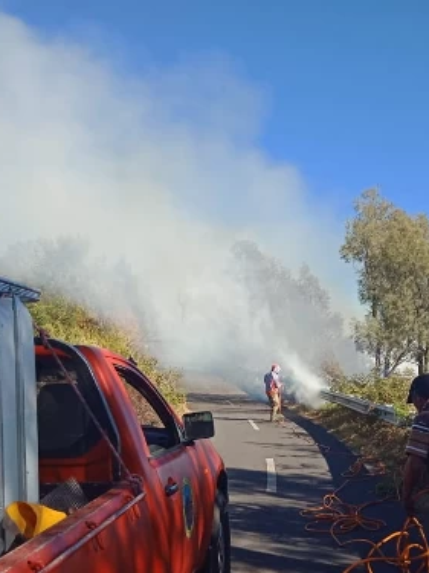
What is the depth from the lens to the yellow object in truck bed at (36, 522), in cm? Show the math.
Edge pixels: (8, 505), (59, 522)
Actual size across the view: about 21.2 cm
Size in the image = sqrt((59 - 8)^2 + (522 - 505)^2) = 54 px
Focal length: about 750 px
Distance = focal length * actual size / size in the image = 750 * 21.2 / 54 = 294.4 cm
